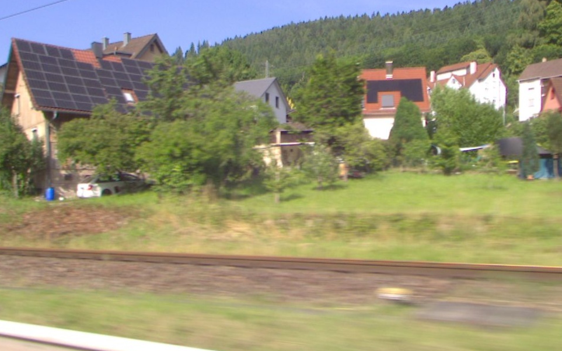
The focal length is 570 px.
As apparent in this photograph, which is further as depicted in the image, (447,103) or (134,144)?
(447,103)

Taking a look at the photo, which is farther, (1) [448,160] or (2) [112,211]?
(1) [448,160]

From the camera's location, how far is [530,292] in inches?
250

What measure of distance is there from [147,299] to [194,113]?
22088mm

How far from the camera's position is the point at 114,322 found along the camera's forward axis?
19.6 ft

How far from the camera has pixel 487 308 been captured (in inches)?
226

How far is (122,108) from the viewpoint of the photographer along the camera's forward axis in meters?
36.3

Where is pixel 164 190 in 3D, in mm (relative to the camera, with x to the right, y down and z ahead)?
(-5053, 676, 24953)

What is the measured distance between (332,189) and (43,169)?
17.4 metres

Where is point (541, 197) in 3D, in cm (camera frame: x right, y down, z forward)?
(1102, 90, 2420)

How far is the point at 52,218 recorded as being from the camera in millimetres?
21657

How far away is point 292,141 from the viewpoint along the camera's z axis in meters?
44.9

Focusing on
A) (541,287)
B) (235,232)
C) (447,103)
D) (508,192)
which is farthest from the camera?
(447,103)

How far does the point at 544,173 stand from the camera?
38.8 metres

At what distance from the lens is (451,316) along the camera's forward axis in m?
5.26

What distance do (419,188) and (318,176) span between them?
520cm

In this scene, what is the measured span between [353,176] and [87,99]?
16.9m

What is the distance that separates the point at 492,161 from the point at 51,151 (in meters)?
24.5

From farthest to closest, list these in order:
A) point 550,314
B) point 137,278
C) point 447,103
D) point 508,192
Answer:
point 447,103 > point 508,192 > point 137,278 > point 550,314

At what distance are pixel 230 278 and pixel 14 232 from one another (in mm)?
15394

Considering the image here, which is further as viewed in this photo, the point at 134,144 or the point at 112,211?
the point at 134,144

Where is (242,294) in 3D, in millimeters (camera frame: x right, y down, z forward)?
(-530, 1574, 7775)

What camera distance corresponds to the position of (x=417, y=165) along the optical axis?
1833 inches
